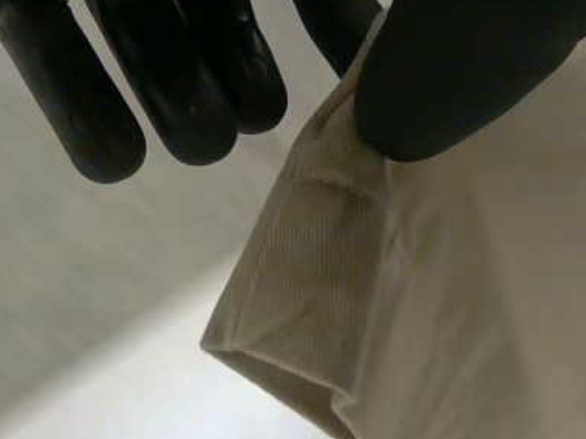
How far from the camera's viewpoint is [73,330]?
65.0cm

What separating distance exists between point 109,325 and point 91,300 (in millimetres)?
34

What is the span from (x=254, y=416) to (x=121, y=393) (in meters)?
0.20

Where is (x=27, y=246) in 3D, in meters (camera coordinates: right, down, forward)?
(-0.276, 0.028, 0.621)

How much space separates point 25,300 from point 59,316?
3.8cm

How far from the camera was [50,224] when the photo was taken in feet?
2.05

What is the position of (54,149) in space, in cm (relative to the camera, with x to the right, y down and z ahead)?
(-24.6, -7.3, 61.4)

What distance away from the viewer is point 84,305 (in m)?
0.65

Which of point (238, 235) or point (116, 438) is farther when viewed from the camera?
point (238, 235)

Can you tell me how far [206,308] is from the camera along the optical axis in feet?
2.16

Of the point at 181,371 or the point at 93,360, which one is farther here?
the point at 93,360

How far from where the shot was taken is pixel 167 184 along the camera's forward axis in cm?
66.0

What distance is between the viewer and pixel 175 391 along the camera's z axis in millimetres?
522

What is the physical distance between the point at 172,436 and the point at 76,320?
0.788ft

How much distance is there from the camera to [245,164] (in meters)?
0.69

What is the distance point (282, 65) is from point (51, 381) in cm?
42.7

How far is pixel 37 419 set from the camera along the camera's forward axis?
2.070ft

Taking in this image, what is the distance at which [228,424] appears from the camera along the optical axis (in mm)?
439

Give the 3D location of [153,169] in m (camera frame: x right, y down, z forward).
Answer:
(-0.151, -0.055, 0.652)

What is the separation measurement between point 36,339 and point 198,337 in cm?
18.3
